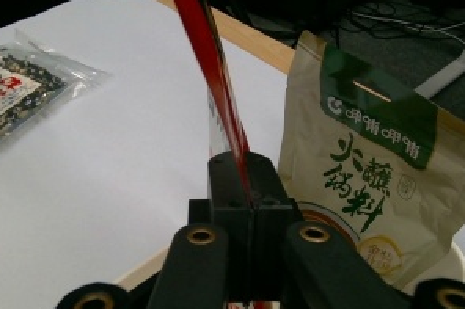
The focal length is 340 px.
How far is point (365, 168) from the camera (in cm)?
20.9
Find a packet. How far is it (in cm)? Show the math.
Location: (388, 167)
Edge pixels: (285, 118), (463, 224)
Size in the image = sqrt((463 - 285)^2 + (224 - 118)^2) = 207 px
Physical size: about 12.4 cm
Depth = focal length * physical size / size in the image = 340 * 12.4 / 207 = 20.4 cm
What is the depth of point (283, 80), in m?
0.441
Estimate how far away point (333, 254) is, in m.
0.065
